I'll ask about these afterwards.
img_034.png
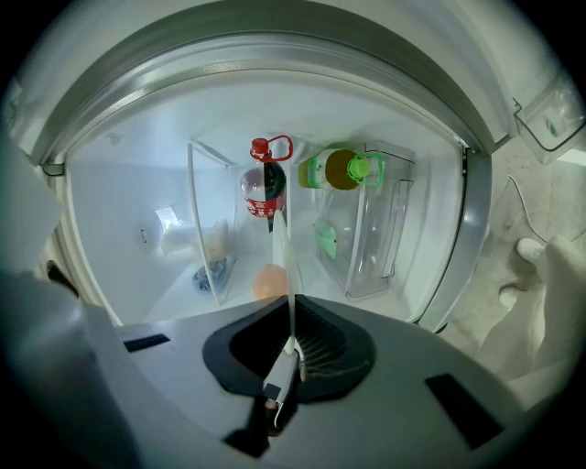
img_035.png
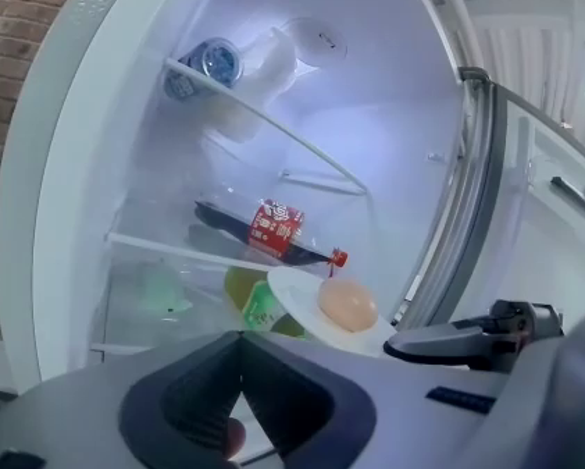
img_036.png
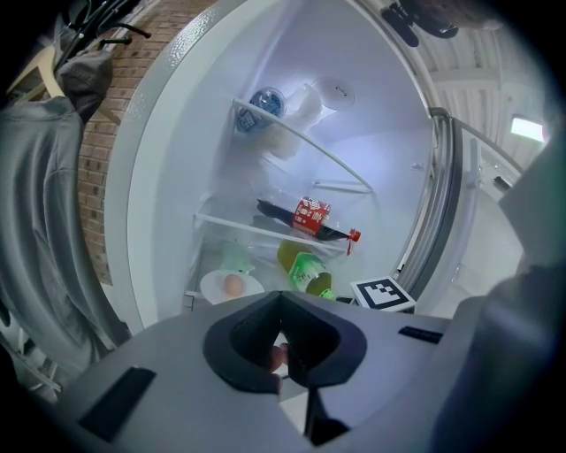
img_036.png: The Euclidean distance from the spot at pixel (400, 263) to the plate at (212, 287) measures 43.5 centimeters.
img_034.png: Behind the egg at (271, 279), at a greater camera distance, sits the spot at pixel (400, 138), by 7.0 centimeters.
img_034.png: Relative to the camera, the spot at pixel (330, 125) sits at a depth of 19.2 centimeters.
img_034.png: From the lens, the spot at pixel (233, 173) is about 49.3 centimeters away.
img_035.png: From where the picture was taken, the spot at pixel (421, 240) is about 34.5 centimeters away.
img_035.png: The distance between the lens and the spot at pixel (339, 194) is 47.5 centimeters.
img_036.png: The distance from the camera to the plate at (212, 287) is 25.9 centimeters.
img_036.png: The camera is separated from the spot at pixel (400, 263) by 25.0 centimeters.
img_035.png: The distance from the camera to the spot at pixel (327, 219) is 48.5 centimeters.
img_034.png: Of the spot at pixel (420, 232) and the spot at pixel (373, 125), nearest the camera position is the spot at pixel (373, 125).
